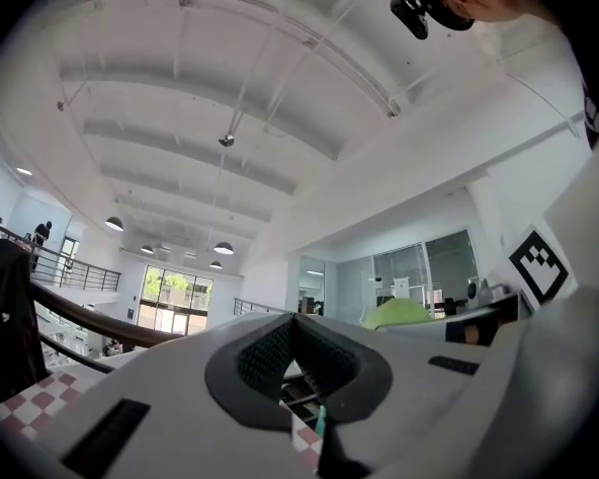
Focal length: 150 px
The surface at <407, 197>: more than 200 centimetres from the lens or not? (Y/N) N.
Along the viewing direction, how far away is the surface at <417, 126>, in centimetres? Around 137.4 centimetres.
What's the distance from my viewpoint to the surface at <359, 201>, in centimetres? Around 207.0 centimetres.
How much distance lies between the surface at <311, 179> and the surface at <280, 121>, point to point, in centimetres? Around 149.9 centimetres.
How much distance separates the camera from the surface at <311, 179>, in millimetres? Around 3380 millimetres.
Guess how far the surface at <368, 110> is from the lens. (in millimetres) Around 1824 millimetres.
